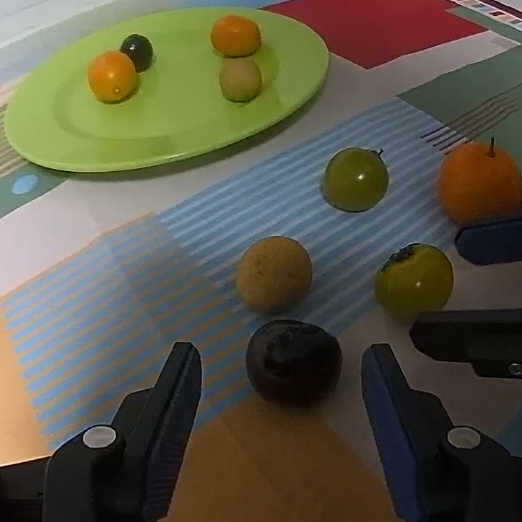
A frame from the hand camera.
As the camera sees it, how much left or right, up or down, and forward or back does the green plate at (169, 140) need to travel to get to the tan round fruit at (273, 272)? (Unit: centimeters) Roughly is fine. Right 6 cm, then down 6 cm, then back 7 cm.
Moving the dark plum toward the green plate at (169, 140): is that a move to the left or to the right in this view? Left.
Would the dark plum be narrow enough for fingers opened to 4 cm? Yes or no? Yes.
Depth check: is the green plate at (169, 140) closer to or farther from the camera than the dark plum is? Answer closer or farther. Farther.
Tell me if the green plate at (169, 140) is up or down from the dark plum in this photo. Up.
